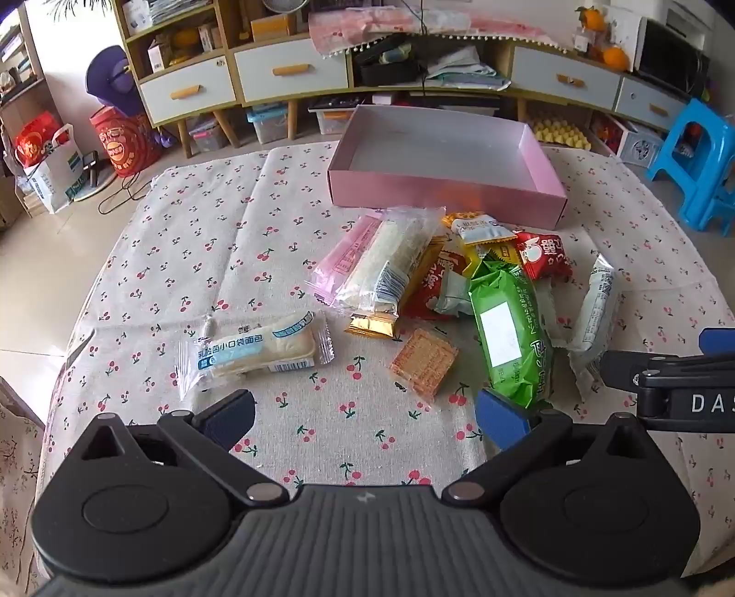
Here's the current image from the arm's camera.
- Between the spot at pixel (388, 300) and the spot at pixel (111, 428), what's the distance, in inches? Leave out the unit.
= 7.1
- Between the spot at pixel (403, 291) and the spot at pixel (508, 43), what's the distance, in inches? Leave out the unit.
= 43.5
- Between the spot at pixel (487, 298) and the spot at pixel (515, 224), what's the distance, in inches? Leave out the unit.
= 6.4
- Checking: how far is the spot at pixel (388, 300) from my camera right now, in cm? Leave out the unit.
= 22.6
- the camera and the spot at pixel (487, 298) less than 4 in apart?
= no
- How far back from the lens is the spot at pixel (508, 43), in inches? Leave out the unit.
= 30.7
